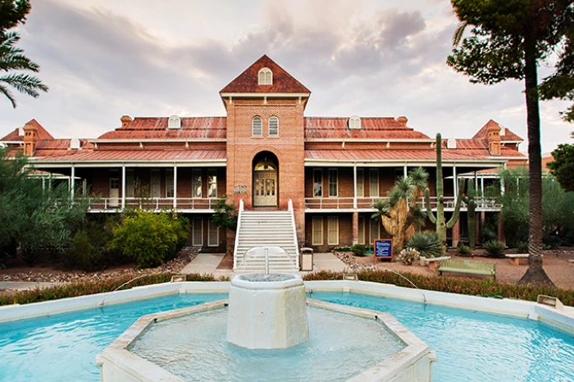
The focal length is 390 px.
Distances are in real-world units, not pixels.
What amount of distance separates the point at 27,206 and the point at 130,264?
524 centimetres

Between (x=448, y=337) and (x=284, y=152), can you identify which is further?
(x=284, y=152)

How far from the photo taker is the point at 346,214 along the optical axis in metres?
26.1

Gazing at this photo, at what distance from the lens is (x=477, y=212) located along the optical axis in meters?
26.4

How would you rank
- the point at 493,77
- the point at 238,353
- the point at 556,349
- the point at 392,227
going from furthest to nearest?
the point at 392,227, the point at 493,77, the point at 556,349, the point at 238,353

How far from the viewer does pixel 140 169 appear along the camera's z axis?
84.7ft

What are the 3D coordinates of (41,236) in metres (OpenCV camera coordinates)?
(-10.83, 1.99, 16.56)

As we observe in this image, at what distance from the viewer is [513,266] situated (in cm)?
1877

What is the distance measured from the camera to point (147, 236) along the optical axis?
1765 cm

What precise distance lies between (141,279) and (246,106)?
13.0 m

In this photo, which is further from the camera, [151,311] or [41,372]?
[151,311]

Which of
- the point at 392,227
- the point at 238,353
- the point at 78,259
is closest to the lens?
the point at 238,353

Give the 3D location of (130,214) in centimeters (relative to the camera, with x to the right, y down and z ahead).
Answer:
(-802, 121, 1933)

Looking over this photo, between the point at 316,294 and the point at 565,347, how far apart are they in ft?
23.8

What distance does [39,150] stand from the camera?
2888 centimetres

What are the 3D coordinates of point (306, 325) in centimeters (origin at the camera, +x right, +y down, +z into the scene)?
(34, 251, 717)

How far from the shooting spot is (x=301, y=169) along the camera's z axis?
23.5 metres

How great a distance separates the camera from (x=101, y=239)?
1830 centimetres

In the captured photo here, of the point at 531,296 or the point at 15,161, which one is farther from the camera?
the point at 15,161

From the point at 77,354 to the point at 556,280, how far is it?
1673 centimetres

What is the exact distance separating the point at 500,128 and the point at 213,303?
38.4 meters

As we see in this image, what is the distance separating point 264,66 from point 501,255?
1738cm

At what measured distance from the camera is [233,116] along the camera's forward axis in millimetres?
23406
